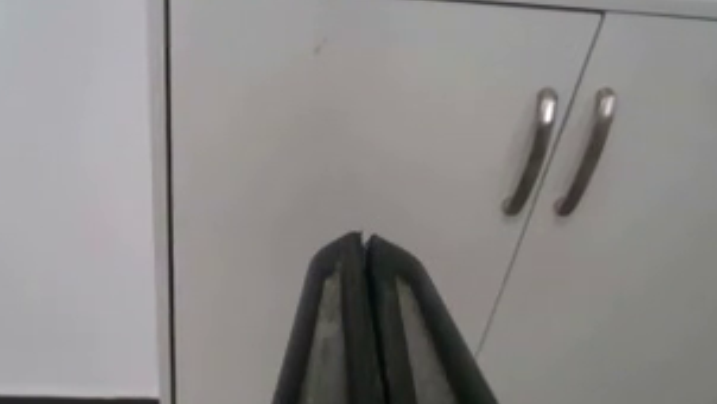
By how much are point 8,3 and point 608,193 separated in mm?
492

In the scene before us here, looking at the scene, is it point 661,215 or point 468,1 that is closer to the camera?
point 468,1

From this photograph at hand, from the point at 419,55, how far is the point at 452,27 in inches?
0.85

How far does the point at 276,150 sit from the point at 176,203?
66 millimetres

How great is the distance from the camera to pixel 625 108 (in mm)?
466

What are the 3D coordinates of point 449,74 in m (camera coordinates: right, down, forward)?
(0.048, -0.067, 0.432)

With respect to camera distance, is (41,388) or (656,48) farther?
(41,388)

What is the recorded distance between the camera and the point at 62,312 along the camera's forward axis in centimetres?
84.4

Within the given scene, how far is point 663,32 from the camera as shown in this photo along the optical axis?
441 mm

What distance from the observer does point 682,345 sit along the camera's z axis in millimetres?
604

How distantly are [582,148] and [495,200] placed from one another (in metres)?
0.059

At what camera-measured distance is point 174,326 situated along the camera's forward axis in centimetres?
50.5

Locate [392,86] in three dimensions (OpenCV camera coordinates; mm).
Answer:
(18, -61, 430)

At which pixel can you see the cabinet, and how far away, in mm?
[328,120], 435 mm

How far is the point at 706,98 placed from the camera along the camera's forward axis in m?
0.471

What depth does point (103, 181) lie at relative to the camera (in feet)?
2.458

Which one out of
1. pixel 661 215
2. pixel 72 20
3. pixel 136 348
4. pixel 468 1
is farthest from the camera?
pixel 136 348

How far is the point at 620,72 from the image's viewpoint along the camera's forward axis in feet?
1.480
